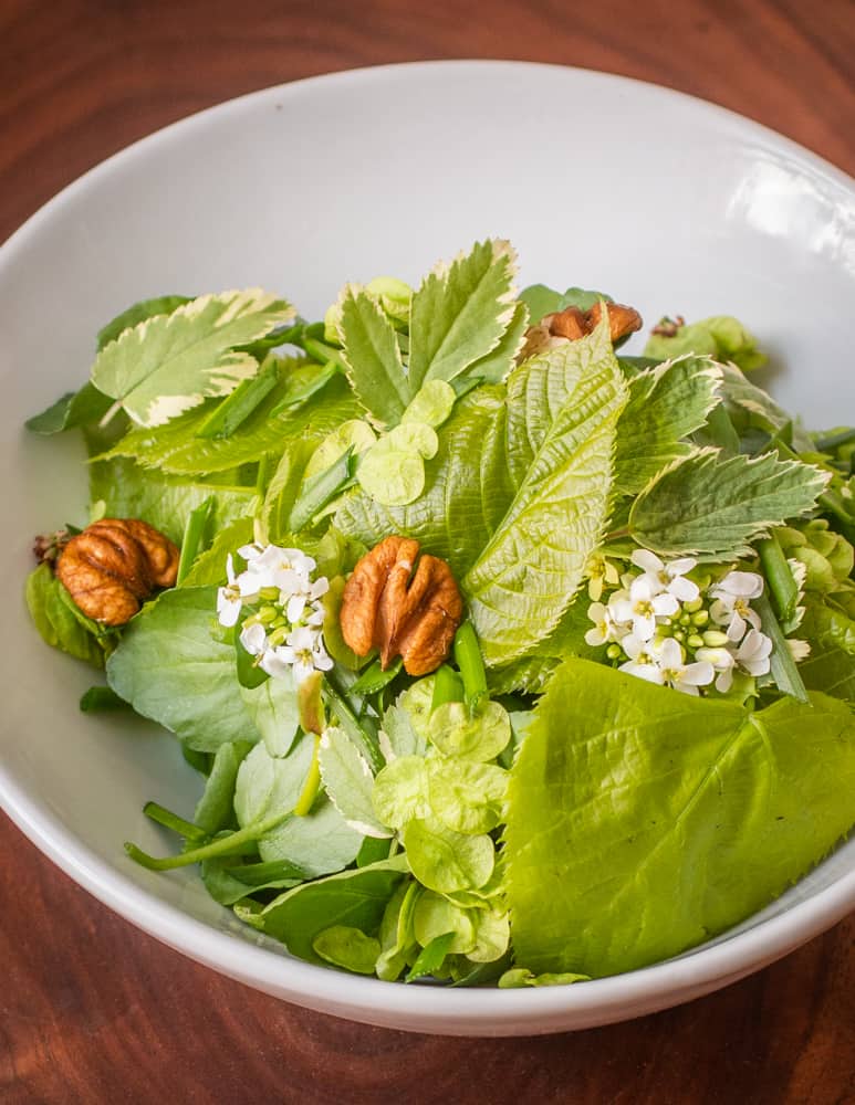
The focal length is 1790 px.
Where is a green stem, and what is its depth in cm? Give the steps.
Position in the image: (779, 578)
Opposite edges: (767, 538), (790, 620)
Apparent size = √((790 − 767)² + (620 − 538)²) = 85 px
Actual size ≈ 1.7 cm
Distance from the camera = focal length × actual size ÷ apparent size = 1790 × 1.7 ÷ 85 = 35.8 cm
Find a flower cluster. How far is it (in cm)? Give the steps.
Position in the image: (678, 624)
Opposite edges: (592, 602), (771, 649)
Apparent size = √((771 − 592)² + (649 − 602)²) = 185 px
Actual size ≈ 3.6 cm
Distance from the camera = focal length × actual size ÷ apparent size = 1790 × 3.6 ÷ 185 = 34.8 cm
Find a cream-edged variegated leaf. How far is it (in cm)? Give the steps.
Position in the image: (187, 355)
Opposite edges: (107, 395), (289, 304)
Apparent size = √((289 − 107)² + (395 − 304)²) = 203 px
Actual size ≈ 4.7 cm
Distance from the camera = focal length × actual size ÷ apparent size = 1790 × 4.7 ÷ 203 = 41.4 cm
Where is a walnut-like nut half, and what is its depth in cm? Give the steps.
Position in the image: (402, 606)
Opposite edges: (378, 545), (426, 674)
Apparent size = √((426 − 378)² + (674 − 545)²) = 138 px
Actual size ≈ 2.7 cm
Distance from the camera = focal length × actual size ÷ apparent size = 1790 × 2.7 ÷ 138 = 35.0 cm
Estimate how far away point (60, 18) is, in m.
0.526
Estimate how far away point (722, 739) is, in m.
0.350
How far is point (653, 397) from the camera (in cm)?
36.3
